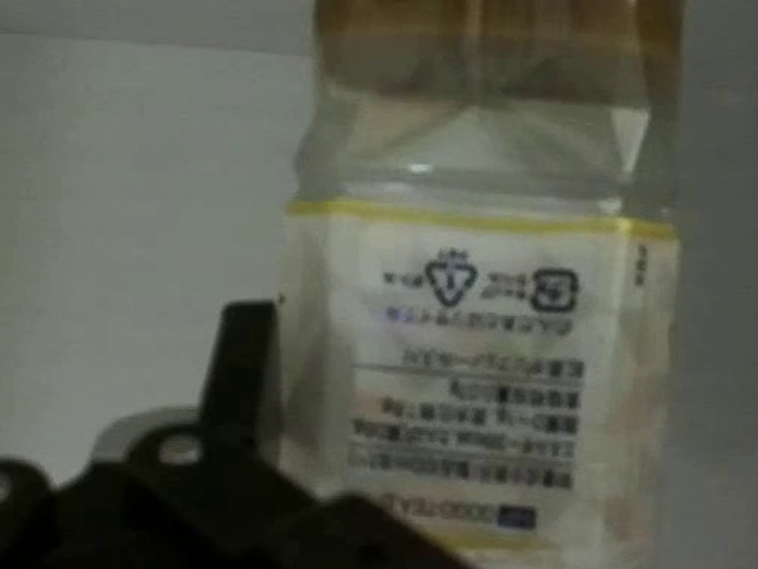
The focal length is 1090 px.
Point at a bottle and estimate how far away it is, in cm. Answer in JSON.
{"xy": [492, 149], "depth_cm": 15.1}
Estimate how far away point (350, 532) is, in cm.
9.4
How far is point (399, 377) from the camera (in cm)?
14.7
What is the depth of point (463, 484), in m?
0.15
